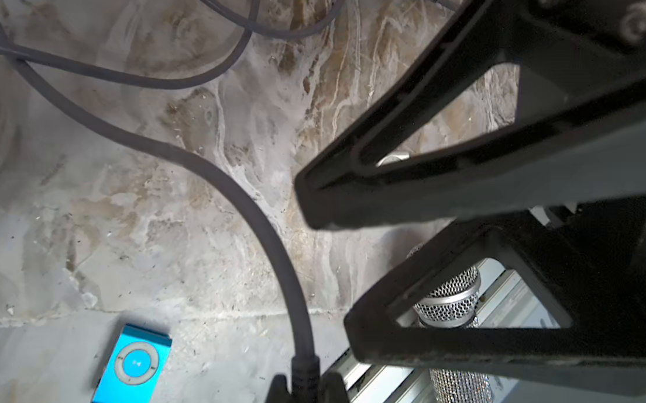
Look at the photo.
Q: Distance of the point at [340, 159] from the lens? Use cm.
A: Depth: 8.4 cm.
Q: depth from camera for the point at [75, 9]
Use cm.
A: Close to 18.9 cm.
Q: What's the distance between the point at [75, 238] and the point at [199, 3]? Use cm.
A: It comes to 13.9 cm.
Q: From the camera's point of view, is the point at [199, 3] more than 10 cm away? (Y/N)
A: Y
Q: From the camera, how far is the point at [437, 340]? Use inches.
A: About 4.6 in.
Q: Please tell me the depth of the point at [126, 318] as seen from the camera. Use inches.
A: 8.6 in or so.
